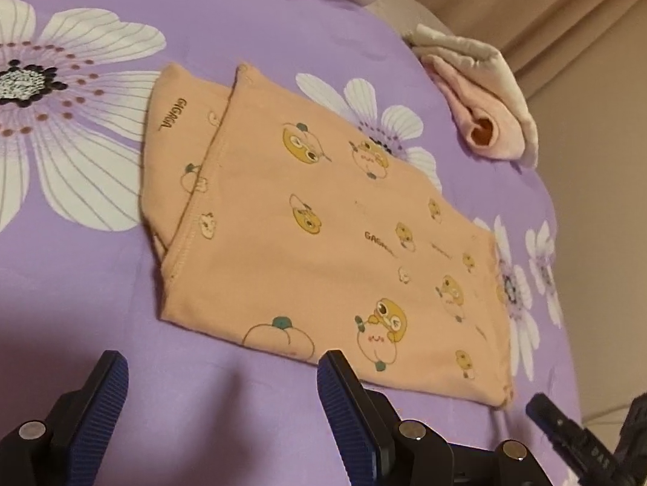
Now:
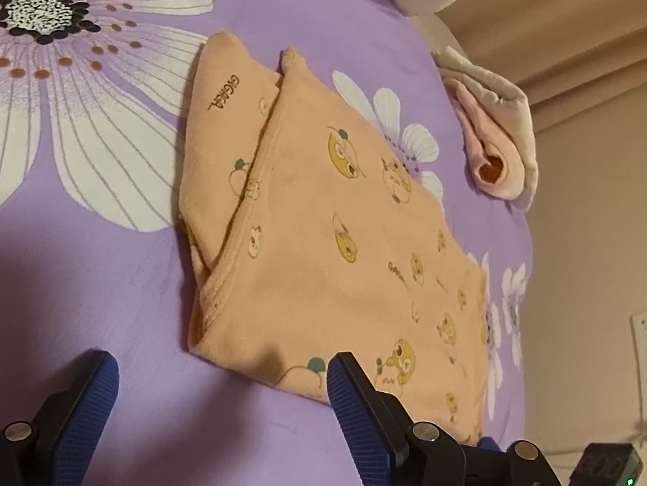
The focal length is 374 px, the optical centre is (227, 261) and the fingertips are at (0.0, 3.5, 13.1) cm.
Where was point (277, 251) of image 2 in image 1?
[232, 232]
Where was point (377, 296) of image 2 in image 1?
[352, 263]
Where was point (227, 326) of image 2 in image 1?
[185, 293]
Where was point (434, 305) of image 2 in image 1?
[430, 268]
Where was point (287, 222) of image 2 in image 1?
[240, 207]
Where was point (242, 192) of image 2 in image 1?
[193, 188]
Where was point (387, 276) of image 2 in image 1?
[364, 245]
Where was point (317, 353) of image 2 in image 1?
[281, 313]
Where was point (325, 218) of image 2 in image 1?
[281, 200]
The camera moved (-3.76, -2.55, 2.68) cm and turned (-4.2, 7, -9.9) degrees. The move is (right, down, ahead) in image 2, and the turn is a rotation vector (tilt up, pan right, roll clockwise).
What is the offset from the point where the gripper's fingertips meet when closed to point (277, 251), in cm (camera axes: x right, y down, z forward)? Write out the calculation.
In image 1: (232, 232)
Lens distortion: small
Without the rotation = (232, 232) rotated by (4.2, -7, 9.9) degrees = (194, 201)
Shift in x = 194 - 277 = -83 px
Pixels from centre = 194 - 227 = -33 px
Depth = (focal length * move right - pixels from centre * move ahead) / shift = (374 * (-3.76) - (-33) * 2.68) / (-83) = (-1406.24 - (-88.44)) / (-83) = -1317.8 / (-83) = 15.9 cm
Right of the camera = (x - centre x) * depth / focal length = (277 - 227) * 15.9 / 374 = 2.1 cm
Down from the camera = (y - centre y) * depth / focal length = (251 - 261) * 15.9 / 374 = -0.4 cm
From the fingertips = (right, down, depth) - fingertips = (2.1, -0.4, 15.9) - (0.0, 3.5, 13.1) = (2.1, -3.9, 2.8) cm
Between the fingers? no
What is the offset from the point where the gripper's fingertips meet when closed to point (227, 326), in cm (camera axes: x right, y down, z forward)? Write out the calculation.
In image 1: (185, 293)
Lens distortion: small
Without the rotation = (185, 293) rotated by (4.2, -7, 9.9) degrees = (136, 254)
Shift in x = 136 - 227 = -91 px
Pixels from centre = 136 - 227 = -91 px
Depth = (focal length * move right - pixels from centre * move ahead) / shift = (374 * (-3.76) - (-91) * 2.68) / (-91) = (-1406.24 - (-243.88)) / (-91) = -1162.36 / (-91) = 12.8 cm
Right of the camera = (x - centre x) * depth / focal length = (227 - 227) * 12.8 / 374 = 0.0 cm
Down from the camera = (y - centre y) * depth / focal length = (326 - 261) * 12.8 / 374 = 2.2 cm
From the fingertips = (right, down, depth) - fingertips = (0.0, 2.2, 12.8) - (0.0, 3.5, 13.1) = (0.0, -1.3, -0.3) cm
Between the fingers? maybe
